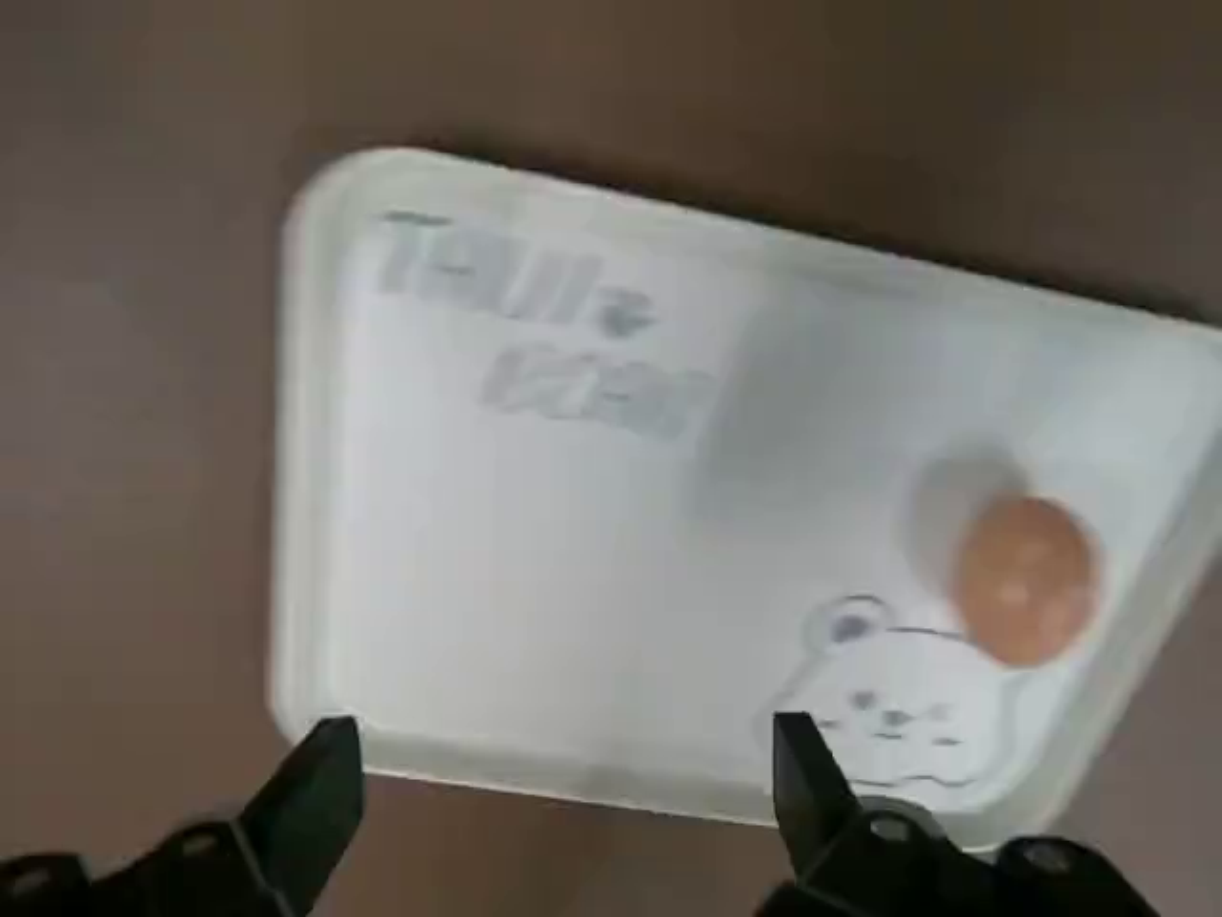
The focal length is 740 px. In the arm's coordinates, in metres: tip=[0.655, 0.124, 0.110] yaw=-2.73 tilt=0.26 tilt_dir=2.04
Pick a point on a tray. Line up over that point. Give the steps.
Tray: at (634, 467)
Spot straight below the gripper: (584, 513)
Offset right in the image ≈ 0.017 m
Offset up in the image ≈ 0.017 m
Image right, in the arm's axes = (cos(yaw), sin(yaw)) = (cos(-2.73), sin(-2.73)) = (-0.916, -0.400)
Image up, in the arm's axes = (-sin(yaw), cos(yaw)) = (0.400, -0.916)
Move = offset right · image right + offset up · image up = 0.017 · (-0.916, -0.400) + 0.017 · (0.400, -0.916) = (-0.009, -0.022) m
Goal = tip + move = (0.655, 0.124) + (-0.009, -0.022) = (0.646, 0.102) m
Length of the move = √((-0.009)² + (-0.022)²) = 0.024 m
Lined up before moving (within 0.02 m)? 0.024 ≥ 0.02, so no
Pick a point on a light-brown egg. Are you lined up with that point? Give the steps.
Light-brown egg: at (1024, 568)
Spot straight below the gripper: (584, 513)
Offset right in the image ≈ 0.145 m
Offset up in the image ≈ -0.014 m
Image right, in the arm's axes = (cos(yaw), sin(yaw)) = (cos(-2.73), sin(-2.73)) = (-0.916, -0.400)
Image up, in the arm's axes = (-sin(yaw), cos(yaw)) = (0.400, -0.916)
Move = offset right · image right + offset up · image up = 0.145 · (-0.916, -0.400) + (-0.014) · (0.400, -0.916) = (-0.138, -0.045) m
Goal = tip + move = (0.655, 0.124) + (-0.138, -0.045) = (0.517, 0.079) m
Length of the move = √((-0.138)² + (-0.045)²) = 0.145 m
Lined up (within 0.02 m)? 0.145 ≥ 0.02, so no
